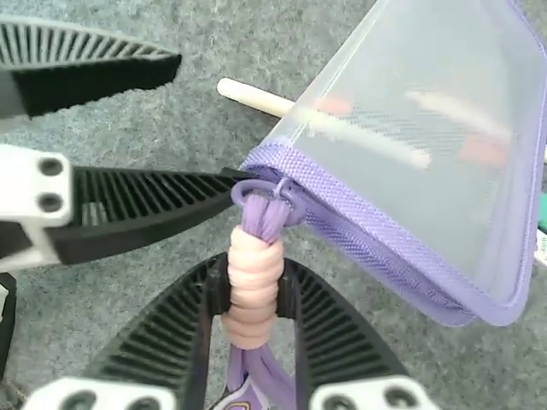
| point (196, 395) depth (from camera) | 86 mm. |
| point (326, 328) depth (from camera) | 98 mm. |
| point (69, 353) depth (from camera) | 232 mm. |
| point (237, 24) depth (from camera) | 244 mm. |
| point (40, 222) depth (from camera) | 111 mm. |
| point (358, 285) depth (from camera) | 243 mm. |
